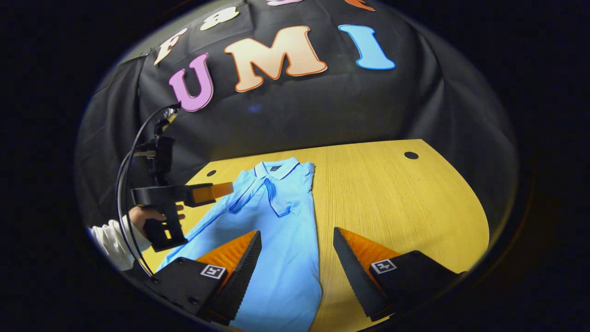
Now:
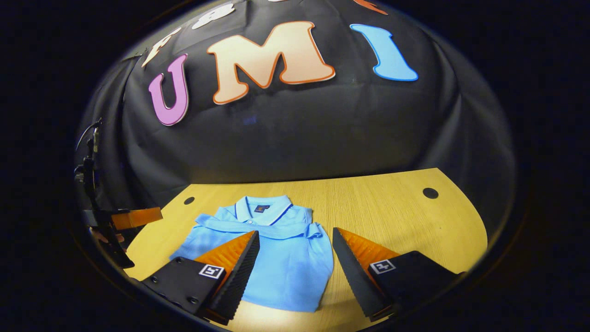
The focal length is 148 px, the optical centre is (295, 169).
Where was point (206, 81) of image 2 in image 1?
[226, 75]
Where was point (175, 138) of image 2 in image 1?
[198, 121]
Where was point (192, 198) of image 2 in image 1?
[214, 171]
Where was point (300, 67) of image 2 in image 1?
[300, 63]
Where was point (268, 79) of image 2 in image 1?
[277, 73]
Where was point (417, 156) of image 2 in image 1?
[402, 128]
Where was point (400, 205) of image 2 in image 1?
[383, 162]
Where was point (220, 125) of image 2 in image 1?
[240, 108]
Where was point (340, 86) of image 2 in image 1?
[332, 76]
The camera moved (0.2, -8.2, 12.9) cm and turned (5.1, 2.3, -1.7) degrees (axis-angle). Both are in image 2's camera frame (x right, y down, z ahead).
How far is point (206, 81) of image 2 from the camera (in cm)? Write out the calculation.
In image 1: (226, 75)
Lens distortion: too large to triangulate
Depth by eye ≈ 30.6 cm
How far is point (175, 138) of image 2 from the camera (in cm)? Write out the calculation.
In image 1: (198, 121)
Lens distortion: too large to triangulate
Depth by eye ≈ 42.4 cm
